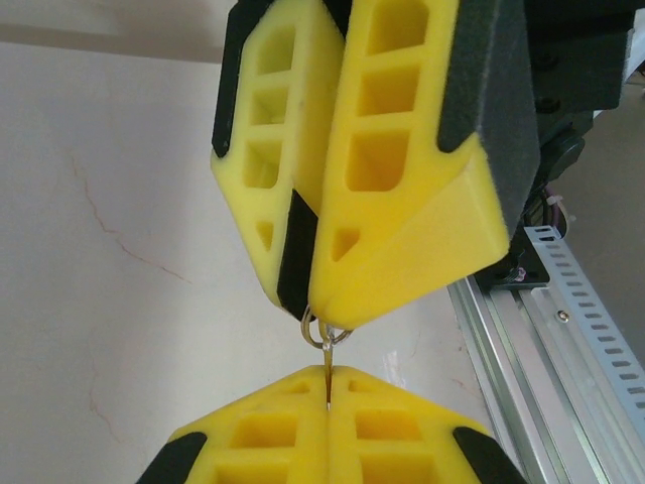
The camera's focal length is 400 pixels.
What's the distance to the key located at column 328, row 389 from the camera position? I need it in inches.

3.1 in

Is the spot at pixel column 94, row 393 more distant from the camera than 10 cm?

yep

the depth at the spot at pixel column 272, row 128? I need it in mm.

80 mm

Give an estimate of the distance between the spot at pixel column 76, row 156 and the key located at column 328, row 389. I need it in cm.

38.5 cm

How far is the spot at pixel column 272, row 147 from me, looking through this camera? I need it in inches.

3.2 in

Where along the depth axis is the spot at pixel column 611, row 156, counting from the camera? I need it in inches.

20.6 in

